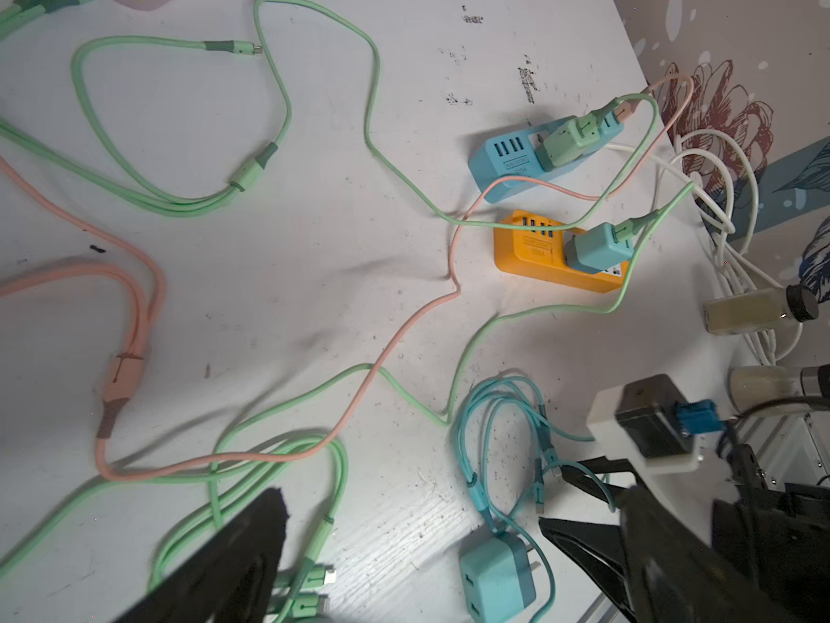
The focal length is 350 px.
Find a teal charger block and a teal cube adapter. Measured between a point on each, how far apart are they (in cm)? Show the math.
Teal charger block: pixel (593, 252), depth ≈ 31.5 cm
Teal cube adapter: pixel (496, 574), depth ≈ 24.6 cm
Gap across the image ≈ 24.2 cm
Depth gap = 31.5 - 24.6 = 6.9 cm
Straight-line distance = √(gap across the image² + depth gap²) = √(24.2² + 6.9²) = 25.2 cm
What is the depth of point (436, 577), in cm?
25.2
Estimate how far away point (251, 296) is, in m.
0.236
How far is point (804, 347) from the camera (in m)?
0.556
